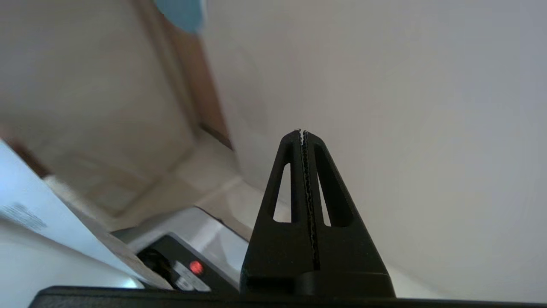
**Question:** Can you tell how far the surface at [512, 77] is from the camera?
**Answer:** 287 millimeters

**Question:** Does the surface at [447, 142] lie beyond 900 millimeters of the camera?
**Answer:** no

**Question:** I'm trying to figure out how much farther back the surface at [488, 279] is than the surface at [517, 195]. Any idea?
**Answer:** 224 millimeters

